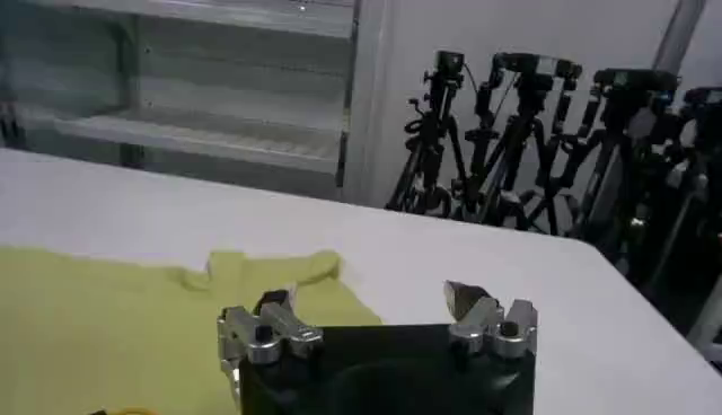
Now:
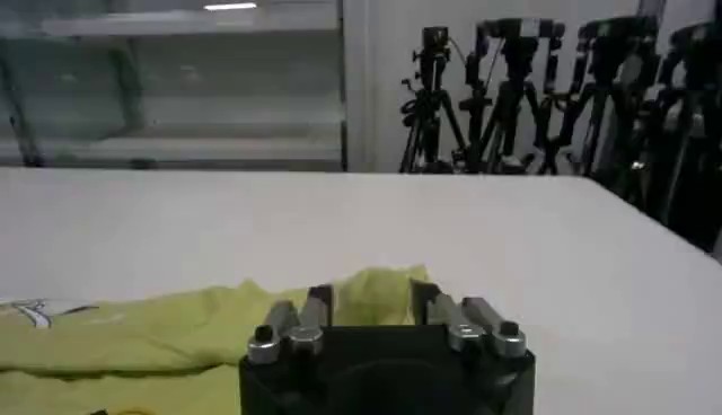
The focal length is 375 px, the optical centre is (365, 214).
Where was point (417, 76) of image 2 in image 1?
[426, 98]
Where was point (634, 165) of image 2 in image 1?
[634, 221]
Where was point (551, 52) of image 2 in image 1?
[564, 92]
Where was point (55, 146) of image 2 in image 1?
[37, 116]
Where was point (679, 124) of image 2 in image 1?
[682, 183]
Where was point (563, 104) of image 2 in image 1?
[569, 146]
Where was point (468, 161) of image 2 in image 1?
[467, 192]
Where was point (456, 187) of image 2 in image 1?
[451, 233]
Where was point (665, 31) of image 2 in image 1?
[681, 89]
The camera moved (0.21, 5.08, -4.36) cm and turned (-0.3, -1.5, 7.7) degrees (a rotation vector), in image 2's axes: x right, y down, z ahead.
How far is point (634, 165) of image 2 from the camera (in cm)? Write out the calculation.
In image 1: (634, 221)
Lens distortion: small
Corrected for the turn = (634, 221) rotated by (0.3, 1.5, -7.7) degrees = (648, 182)
Parallax in y = 182 - 165 = 17 px
Pixels from centre = 182 - 214 = -32 px
Depth = (focal length · move down - pixels from centre · move ahead) / parallax = (375 · 5.08 - (-32) · (-4.36)) / 17 = (1905 - 139.52) / 17 = 1765.48 / 17 = 103.9 cm
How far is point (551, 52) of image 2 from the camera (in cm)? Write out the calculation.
In image 1: (564, 92)
Lens distortion: small
Corrected for the turn = (564, 92) rotated by (0.3, 1.5, -7.7) degrees = (558, 61)
Parallax in y = 61 - 52 = 9 px, too small to triangulate
Depth ≈ 120.4 cm
